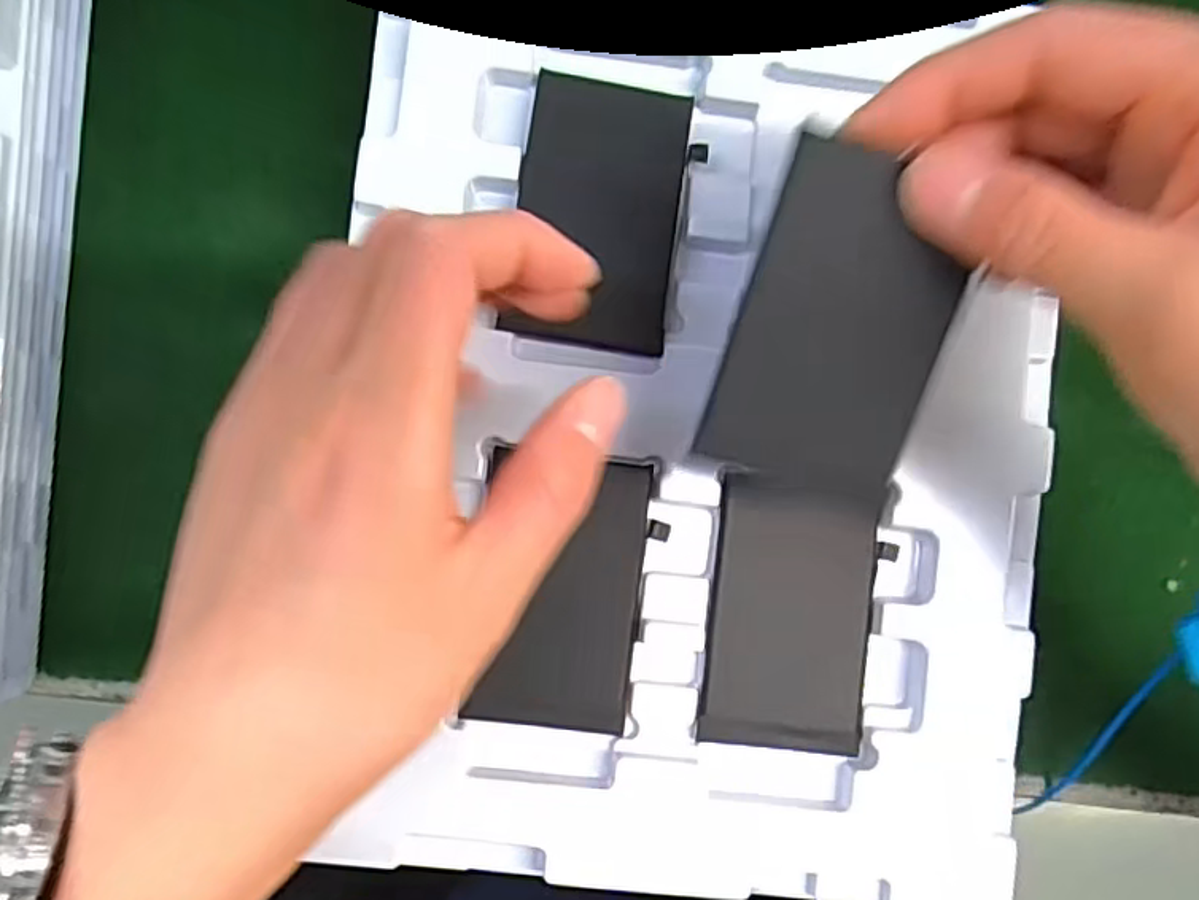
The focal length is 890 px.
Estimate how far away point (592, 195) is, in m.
0.265
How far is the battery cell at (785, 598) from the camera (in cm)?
26.8
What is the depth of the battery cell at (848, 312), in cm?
20.6
